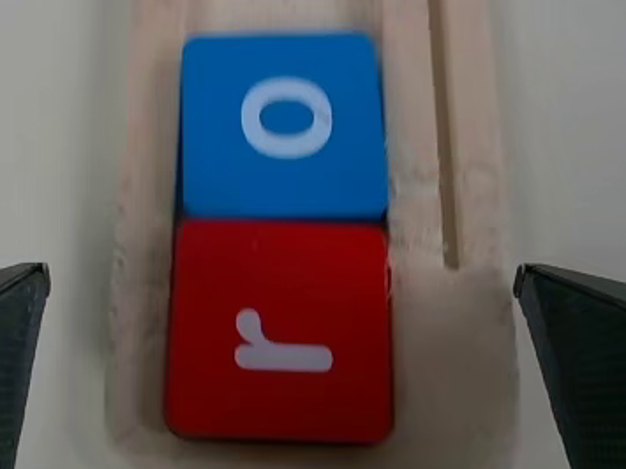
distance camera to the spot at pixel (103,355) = 108mm
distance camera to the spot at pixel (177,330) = 94mm
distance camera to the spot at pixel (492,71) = 118mm
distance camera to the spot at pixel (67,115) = 120mm
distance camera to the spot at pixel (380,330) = 96mm
